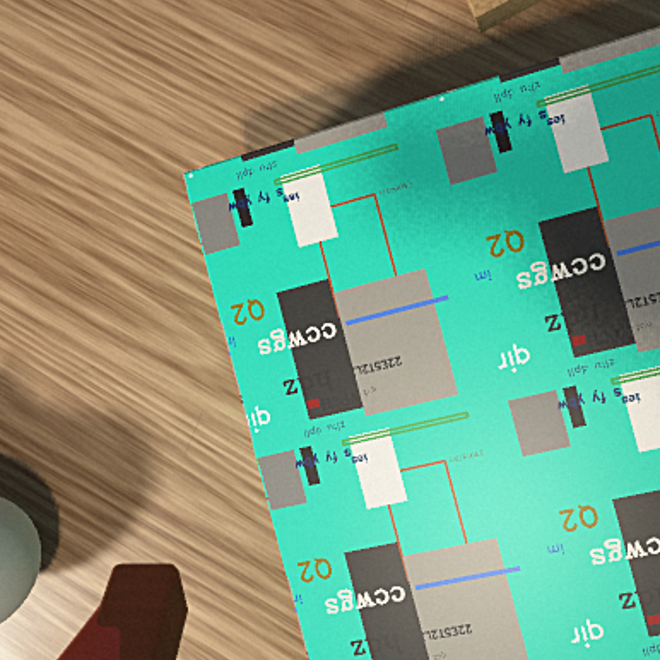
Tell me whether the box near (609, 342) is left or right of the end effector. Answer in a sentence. In the photo, the box near (609, 342) is found to the right of the gripper.
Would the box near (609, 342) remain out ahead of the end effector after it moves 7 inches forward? no
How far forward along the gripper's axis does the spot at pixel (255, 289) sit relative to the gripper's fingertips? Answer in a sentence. The gripper's remaining advance to be level with the spot at pixel (255, 289) is 0.146 meters.
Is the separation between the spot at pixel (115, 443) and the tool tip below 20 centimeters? no
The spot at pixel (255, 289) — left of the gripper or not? yes
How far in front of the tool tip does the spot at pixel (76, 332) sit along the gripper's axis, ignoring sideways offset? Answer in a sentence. Depth-wise, along the approach, the spot at pixel (76, 332) lies in front of the fingers by 0.199 meters.
